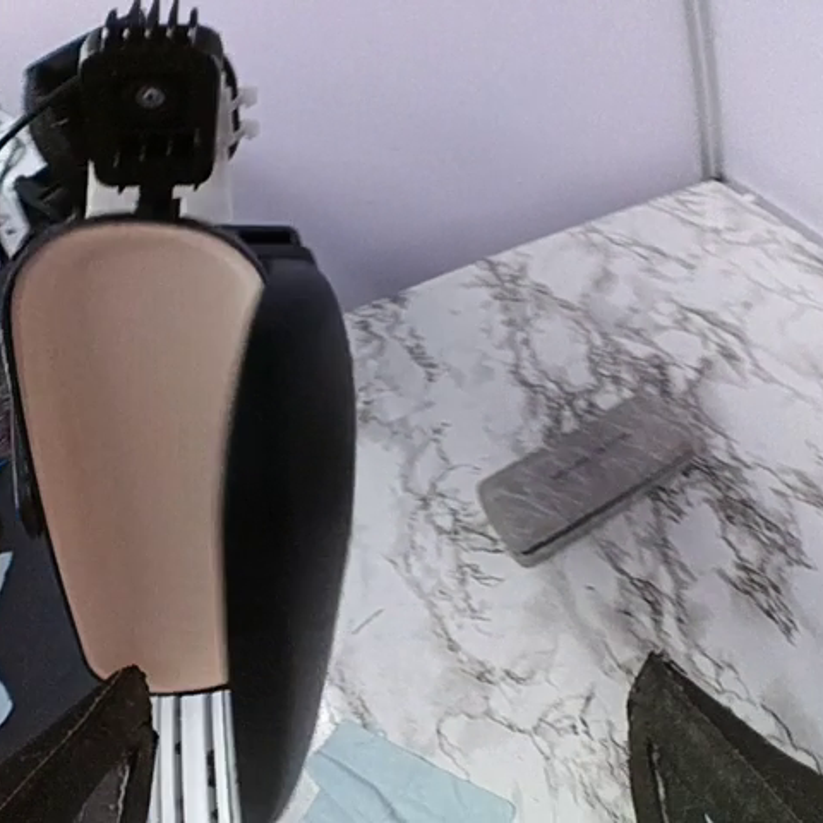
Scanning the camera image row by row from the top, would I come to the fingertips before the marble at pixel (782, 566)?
No.
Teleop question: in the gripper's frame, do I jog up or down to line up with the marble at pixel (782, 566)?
Down.
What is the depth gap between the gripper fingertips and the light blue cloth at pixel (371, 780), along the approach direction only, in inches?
5 inches.
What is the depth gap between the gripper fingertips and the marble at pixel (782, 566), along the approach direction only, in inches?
7 inches.
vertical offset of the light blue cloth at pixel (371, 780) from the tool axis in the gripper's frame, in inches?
Down: 10 inches.
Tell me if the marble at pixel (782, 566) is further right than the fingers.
Yes.
